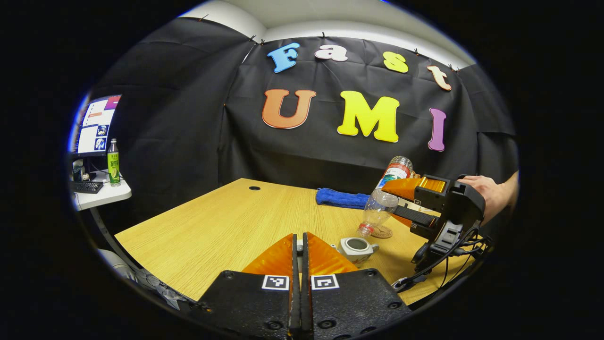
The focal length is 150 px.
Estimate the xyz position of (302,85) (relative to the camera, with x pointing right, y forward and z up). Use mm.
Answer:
(11, 768, 613)

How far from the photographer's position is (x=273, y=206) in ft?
1.616

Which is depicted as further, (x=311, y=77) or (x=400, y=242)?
(x=311, y=77)

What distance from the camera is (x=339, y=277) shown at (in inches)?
2.52

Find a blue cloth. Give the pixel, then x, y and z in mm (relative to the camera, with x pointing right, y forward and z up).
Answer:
(342, 197), at (178, 618, -112)

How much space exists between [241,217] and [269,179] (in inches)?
18.62

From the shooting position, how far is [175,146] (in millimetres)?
543

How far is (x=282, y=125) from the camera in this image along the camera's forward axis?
787 millimetres

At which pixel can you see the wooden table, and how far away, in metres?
(226, 221), 0.328 metres

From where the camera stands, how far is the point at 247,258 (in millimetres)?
217

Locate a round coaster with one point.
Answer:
[382,231]

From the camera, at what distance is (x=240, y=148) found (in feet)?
2.744

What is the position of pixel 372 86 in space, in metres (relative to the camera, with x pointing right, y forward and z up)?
(0.425, 0.679, 0.592)

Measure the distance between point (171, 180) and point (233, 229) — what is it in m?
0.572

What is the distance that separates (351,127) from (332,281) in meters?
0.790

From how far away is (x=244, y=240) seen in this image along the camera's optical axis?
27.1 cm

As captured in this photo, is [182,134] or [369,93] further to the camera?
[369,93]

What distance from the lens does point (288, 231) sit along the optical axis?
34.5 cm

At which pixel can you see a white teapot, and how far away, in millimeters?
(357,248), 226 millimeters

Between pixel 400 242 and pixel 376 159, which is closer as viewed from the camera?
pixel 400 242

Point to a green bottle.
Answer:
[113,160]

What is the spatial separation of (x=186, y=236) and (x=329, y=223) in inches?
14.72
